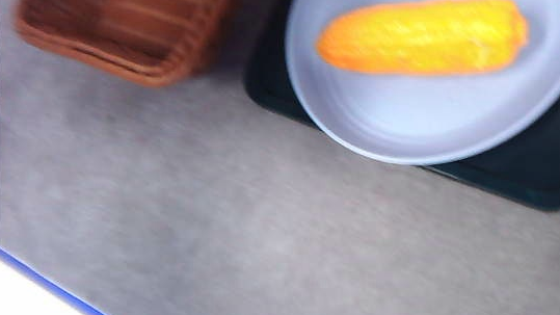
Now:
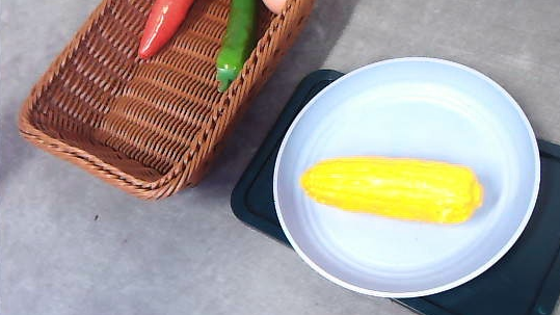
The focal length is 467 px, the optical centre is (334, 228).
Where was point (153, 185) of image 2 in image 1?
[160, 71]
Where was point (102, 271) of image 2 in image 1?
[125, 172]
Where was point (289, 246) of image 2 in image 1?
[311, 124]
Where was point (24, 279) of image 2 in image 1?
[51, 188]
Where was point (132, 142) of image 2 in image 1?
[134, 32]
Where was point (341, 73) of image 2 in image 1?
out of view
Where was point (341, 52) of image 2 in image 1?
out of view
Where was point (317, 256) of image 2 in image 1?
[341, 129]
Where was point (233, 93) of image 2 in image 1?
out of view
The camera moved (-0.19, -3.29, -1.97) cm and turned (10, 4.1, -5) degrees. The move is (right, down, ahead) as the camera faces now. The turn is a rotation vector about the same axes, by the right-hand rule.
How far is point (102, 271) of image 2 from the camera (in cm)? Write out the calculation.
Match in image 1: (125, 172)
Lens distortion: small
With the camera's turn undone = (125, 172) rotated by (-10, -4.1, 5) degrees = (88, 233)
Shift in y = 233 − 271 = -38 px
Pixels from centre = 233 − 228 = 5 px
Depth = (focal length × move down − pixels from centre × move ahead) ÷ shift = (467 × (-3.29) − 5 × (-1.97)) ÷ (-38) = (-1536.43 − (-9.85)) ÷ (-38) = -1526.58 ÷ (-38) = 40.2 cm
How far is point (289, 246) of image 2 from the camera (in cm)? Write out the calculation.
Match in image 1: (311, 124)
Lens distortion: small
With the camera's turn undone = (311, 124) rotated by (-10, -4.1, 5) degrees = (284, 204)
Shift in y = 204 − 246 = -42 px
Pixels from centre = 204 − 228 = -24 px
Depth = (focal length × move down − pixels from centre × move ahead) ÷ shift = (467 × (-3.29) − (-24) × (-1.97)) ÷ (-42) = (-1536.43 − 47.28) ÷ (-42) = -1583.71 ÷ (-42) = 37.7 cm
